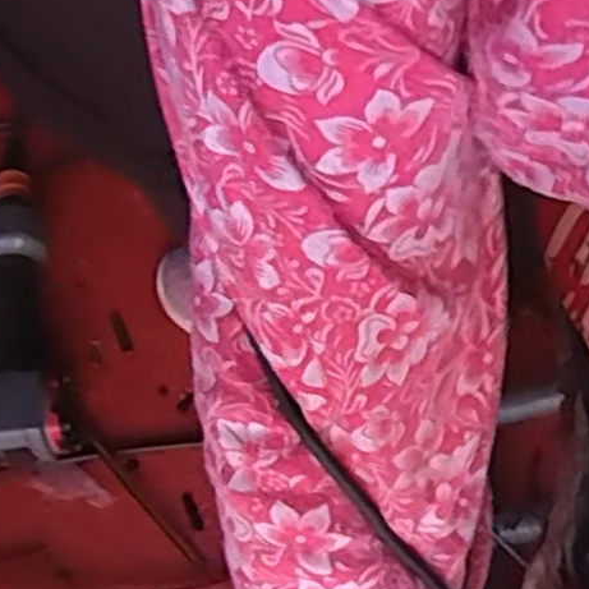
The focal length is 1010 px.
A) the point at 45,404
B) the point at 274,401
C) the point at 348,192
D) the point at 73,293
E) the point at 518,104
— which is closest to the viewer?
the point at 518,104

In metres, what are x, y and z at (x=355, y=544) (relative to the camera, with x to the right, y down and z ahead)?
(0.020, 0.082, 0.329)

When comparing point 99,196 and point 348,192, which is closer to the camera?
point 348,192

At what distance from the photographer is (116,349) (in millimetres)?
774

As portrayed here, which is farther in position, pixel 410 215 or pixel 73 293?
pixel 73 293

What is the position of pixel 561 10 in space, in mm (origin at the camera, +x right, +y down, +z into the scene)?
(50, -52, 194)

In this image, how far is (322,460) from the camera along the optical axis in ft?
1.060

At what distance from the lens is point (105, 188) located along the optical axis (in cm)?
84.6

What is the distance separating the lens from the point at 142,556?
2.278 ft

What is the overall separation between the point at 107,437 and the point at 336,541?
1.441ft

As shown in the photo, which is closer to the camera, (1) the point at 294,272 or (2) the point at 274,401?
(1) the point at 294,272

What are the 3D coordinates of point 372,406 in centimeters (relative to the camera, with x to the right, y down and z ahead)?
(2.3, 3.3, 29.7)

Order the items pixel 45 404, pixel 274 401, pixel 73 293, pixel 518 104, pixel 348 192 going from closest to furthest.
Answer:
pixel 518 104 < pixel 348 192 < pixel 274 401 < pixel 45 404 < pixel 73 293

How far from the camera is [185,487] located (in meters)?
0.724

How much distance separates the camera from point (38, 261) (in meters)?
0.772

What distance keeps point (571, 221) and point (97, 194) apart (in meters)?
0.536

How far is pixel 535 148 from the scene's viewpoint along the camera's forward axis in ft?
0.833

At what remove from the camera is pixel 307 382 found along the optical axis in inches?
11.83

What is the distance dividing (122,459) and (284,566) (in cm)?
42.2

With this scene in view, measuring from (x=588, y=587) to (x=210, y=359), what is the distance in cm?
21.6

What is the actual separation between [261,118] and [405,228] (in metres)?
0.052

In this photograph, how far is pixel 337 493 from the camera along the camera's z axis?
0.326 m

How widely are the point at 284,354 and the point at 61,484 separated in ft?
1.528
